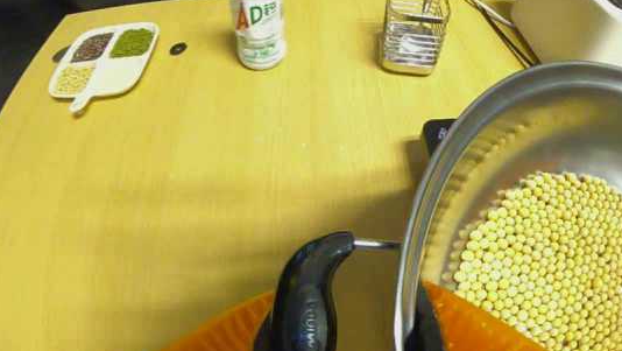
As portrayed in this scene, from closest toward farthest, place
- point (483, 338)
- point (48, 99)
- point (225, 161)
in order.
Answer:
point (483, 338)
point (225, 161)
point (48, 99)

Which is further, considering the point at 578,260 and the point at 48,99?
the point at 48,99

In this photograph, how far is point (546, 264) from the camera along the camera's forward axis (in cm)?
18.0

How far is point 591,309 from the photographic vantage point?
162mm

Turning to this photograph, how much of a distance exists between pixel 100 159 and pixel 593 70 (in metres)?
0.473

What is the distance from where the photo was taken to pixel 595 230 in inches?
7.40

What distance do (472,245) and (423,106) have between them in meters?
0.277

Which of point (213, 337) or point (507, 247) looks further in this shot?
point (507, 247)

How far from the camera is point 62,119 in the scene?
425 mm

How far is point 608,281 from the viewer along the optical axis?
0.170 metres

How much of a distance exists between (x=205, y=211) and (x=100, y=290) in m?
0.144

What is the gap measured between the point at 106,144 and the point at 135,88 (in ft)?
0.344

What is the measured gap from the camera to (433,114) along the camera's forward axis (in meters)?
0.414

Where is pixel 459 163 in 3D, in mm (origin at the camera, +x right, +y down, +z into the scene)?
(66, -5, 158)

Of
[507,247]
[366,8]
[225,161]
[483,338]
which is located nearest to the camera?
[483,338]

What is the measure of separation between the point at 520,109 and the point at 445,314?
0.406 feet

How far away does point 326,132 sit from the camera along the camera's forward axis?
0.407 meters

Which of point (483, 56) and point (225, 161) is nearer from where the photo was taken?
point (225, 161)

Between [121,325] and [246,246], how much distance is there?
152mm

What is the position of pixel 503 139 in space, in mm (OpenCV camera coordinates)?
(102, -19, 178)

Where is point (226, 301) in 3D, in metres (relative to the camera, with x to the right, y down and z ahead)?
(-0.075, 0.126, 0.306)

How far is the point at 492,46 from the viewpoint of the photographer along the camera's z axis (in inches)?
19.39

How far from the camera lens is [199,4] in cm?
57.5
